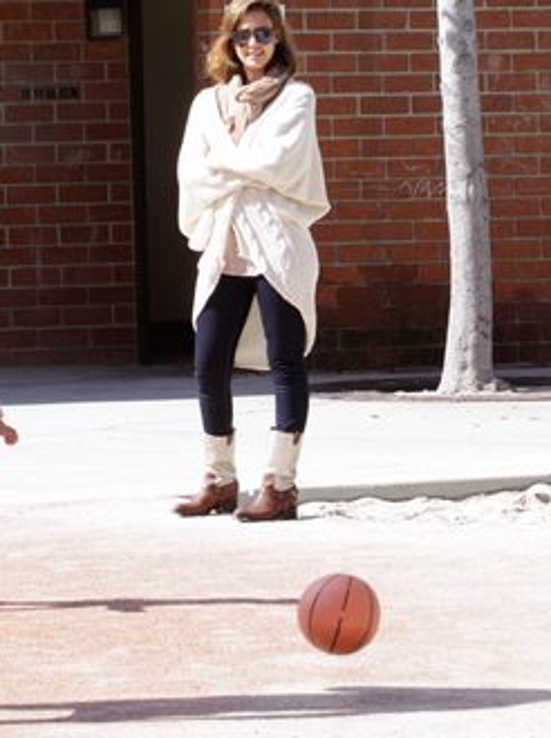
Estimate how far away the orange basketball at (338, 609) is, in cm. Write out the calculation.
Edge pixels: (296, 614), (380, 614)
Actual size ≈ 22.6 cm
Size in pixels = 380 - 296 = 84 px
Focal length ≈ 2990 px
Distance from the camera = focal length × actual size / size in pixels = 2990 × 22.6 / 84 = 804.5 cm
